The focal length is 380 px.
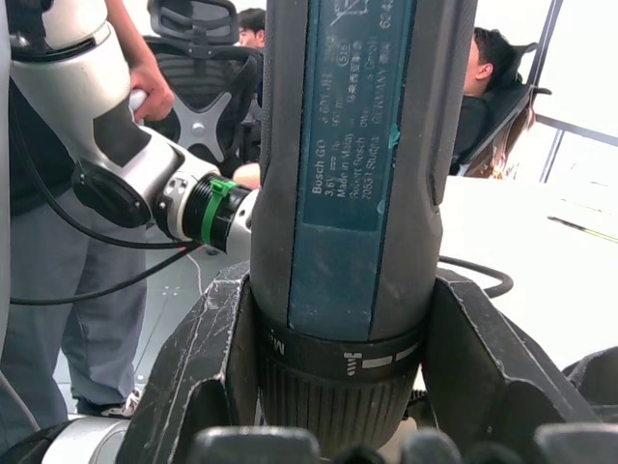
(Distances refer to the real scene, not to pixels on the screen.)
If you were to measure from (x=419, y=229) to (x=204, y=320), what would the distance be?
41mm

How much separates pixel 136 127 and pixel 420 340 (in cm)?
27.6

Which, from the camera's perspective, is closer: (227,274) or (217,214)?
(227,274)

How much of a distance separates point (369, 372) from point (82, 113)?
0.265m

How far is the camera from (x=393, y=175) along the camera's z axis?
0.062 meters

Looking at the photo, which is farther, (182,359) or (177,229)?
(177,229)

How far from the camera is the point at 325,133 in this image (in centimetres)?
6.2

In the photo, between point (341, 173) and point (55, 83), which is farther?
point (55, 83)

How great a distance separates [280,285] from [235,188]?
0.719 ft

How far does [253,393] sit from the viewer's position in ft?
0.245

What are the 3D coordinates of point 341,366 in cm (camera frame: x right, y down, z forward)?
(0.6, 2.6, 7.3)

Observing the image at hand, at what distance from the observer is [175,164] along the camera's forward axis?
0.945 ft

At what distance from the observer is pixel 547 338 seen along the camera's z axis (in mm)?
319

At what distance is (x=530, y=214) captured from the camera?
588 mm

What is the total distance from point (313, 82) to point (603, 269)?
20.20 inches

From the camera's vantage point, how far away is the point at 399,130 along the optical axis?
61mm

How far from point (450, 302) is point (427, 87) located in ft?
0.127

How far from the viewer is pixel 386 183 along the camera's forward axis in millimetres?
63

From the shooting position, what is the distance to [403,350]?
0.075 m

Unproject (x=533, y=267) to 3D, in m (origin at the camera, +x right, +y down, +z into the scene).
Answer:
(0.252, 0.040, 0.431)

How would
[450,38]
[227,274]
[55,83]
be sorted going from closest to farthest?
[450,38]
[227,274]
[55,83]

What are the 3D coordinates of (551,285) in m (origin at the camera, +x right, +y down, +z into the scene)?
(0.252, 0.056, 0.398)

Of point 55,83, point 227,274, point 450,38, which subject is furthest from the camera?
point 55,83
